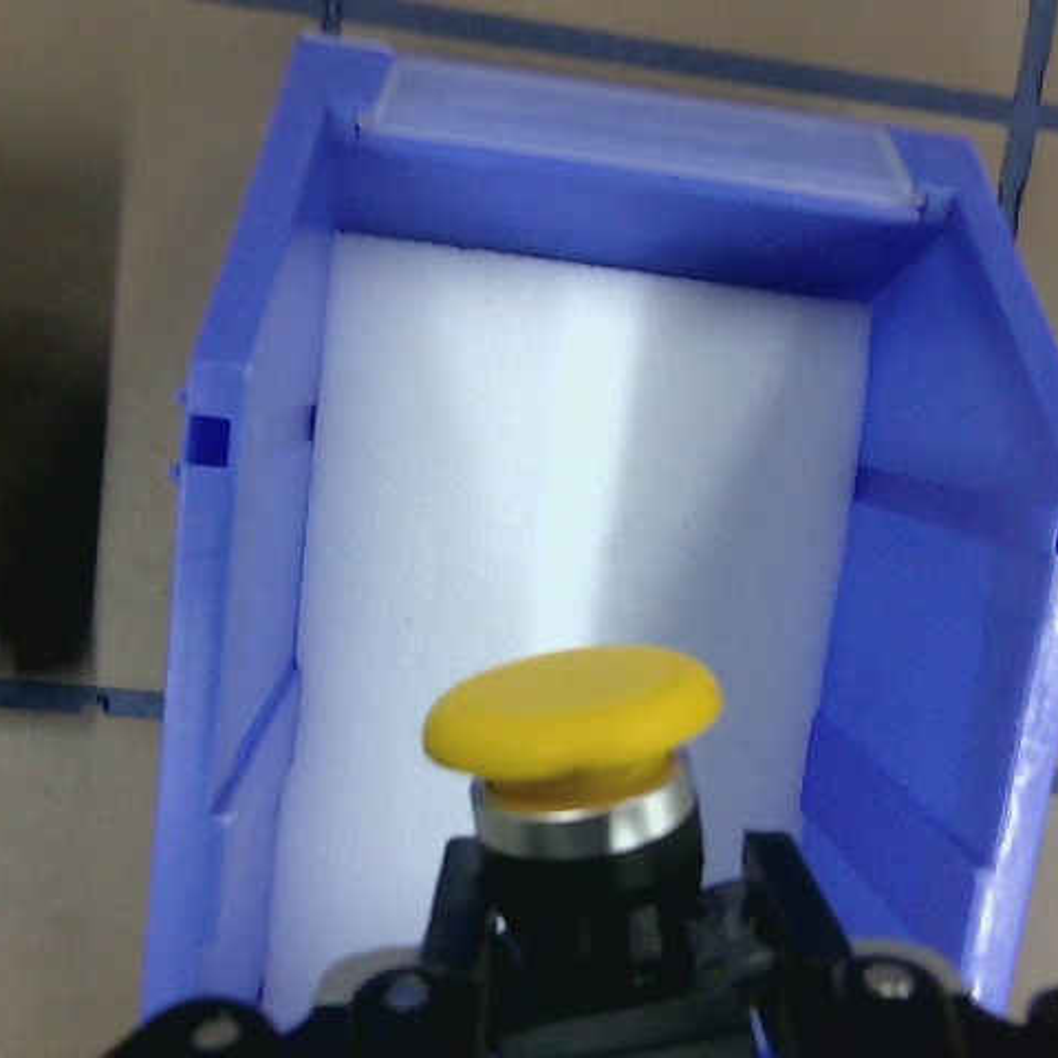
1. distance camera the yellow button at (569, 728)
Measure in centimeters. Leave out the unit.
13.8
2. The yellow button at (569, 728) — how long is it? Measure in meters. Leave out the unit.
0.042
